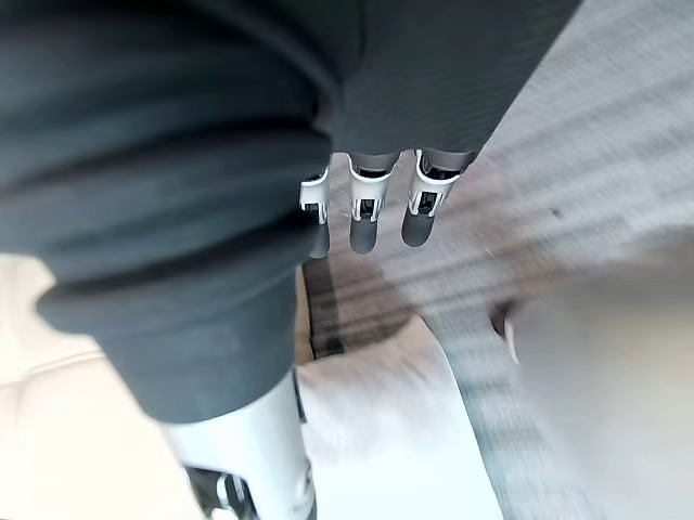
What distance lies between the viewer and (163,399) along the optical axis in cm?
6.3

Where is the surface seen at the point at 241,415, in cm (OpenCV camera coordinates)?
(-2.0, 2.9, 6.7)

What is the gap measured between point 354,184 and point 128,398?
1.101 ft

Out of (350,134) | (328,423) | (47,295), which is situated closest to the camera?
(47,295)

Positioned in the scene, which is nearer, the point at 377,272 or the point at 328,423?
the point at 328,423

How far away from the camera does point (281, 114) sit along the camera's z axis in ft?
0.172

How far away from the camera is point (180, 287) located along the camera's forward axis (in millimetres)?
52

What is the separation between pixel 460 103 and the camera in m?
0.074

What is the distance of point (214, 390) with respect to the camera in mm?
63

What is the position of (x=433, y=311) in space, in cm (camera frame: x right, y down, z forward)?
(16.9, 6.7, 58.5)

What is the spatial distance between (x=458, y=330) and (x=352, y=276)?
22.2 cm

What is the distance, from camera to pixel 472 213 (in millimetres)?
575

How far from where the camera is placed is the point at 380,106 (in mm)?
69

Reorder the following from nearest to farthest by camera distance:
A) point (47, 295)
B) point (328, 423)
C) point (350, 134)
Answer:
point (47, 295), point (350, 134), point (328, 423)

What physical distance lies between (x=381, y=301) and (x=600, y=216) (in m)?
0.367

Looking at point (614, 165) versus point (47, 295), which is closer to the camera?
point (47, 295)

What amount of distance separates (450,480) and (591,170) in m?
0.491

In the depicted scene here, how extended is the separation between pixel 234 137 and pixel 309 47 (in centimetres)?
1.8

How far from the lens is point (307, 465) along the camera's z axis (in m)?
0.084

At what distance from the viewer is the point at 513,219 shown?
1.790ft

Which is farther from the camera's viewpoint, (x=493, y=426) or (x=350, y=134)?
(x=493, y=426)

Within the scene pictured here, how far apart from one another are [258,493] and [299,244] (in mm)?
55

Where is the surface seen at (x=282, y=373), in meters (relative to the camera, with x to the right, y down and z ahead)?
(-0.012, 0.022, 0.072)
